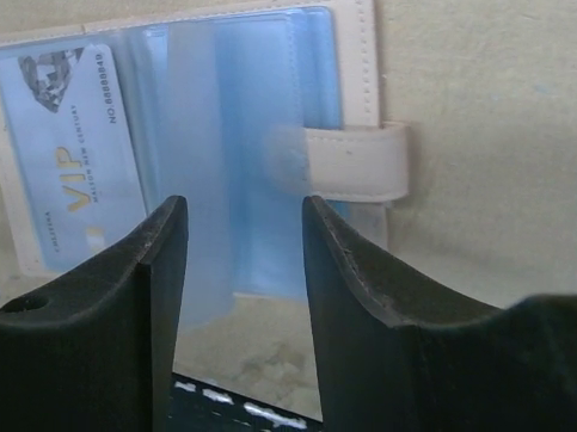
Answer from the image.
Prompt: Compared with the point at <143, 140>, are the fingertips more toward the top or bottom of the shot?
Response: bottom

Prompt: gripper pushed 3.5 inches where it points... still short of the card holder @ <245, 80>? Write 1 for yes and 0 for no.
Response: 0

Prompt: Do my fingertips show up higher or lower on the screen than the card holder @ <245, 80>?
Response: lower

